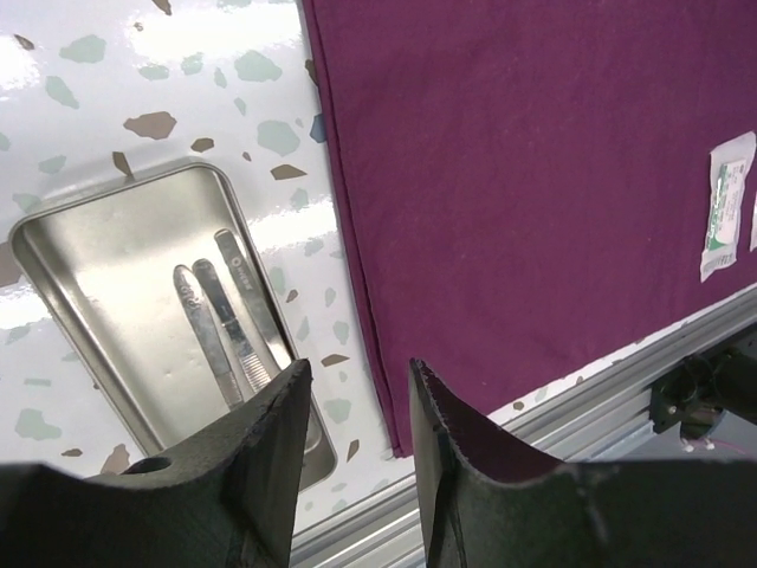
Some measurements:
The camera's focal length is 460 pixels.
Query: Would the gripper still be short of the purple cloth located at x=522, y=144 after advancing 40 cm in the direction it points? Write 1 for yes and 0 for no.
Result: 0
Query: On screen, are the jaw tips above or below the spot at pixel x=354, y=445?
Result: Above.
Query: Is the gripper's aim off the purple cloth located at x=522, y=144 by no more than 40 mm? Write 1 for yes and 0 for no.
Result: 0
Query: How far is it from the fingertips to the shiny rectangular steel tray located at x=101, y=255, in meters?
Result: Approx. 0.148 m.
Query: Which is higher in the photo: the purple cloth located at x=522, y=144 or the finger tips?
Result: The purple cloth located at x=522, y=144.
